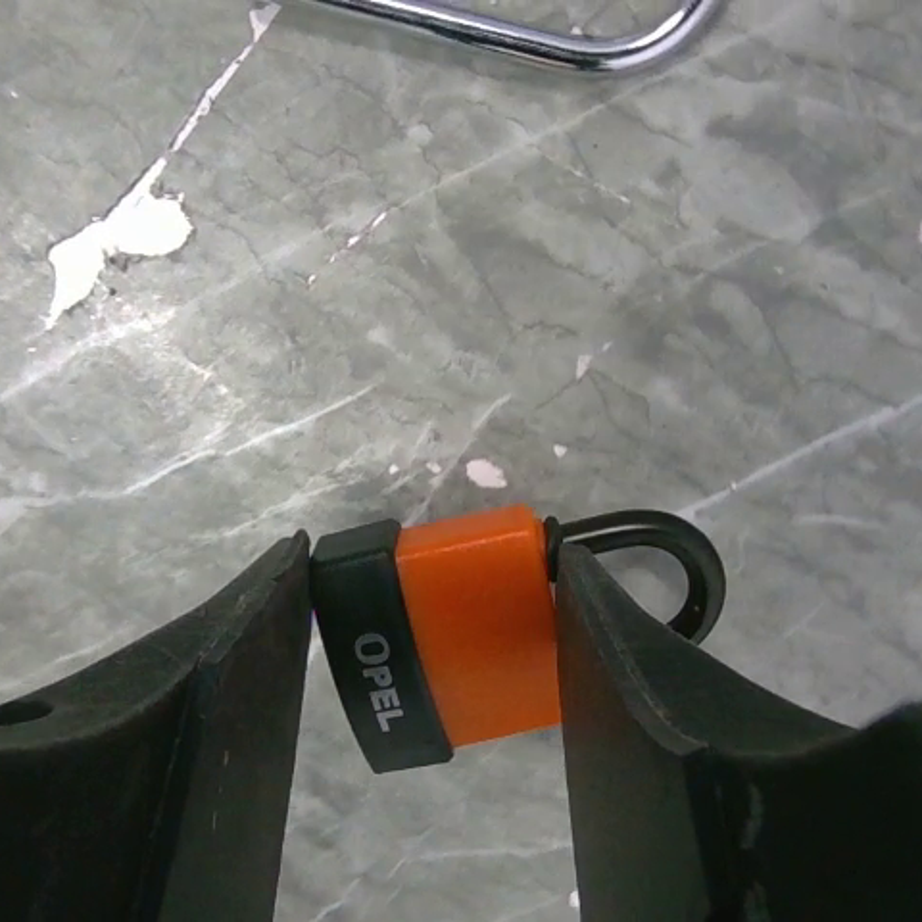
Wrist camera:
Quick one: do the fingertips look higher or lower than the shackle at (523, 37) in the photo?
lower
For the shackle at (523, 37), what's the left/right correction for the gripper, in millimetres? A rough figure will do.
15 right
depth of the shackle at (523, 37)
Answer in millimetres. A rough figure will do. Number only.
145
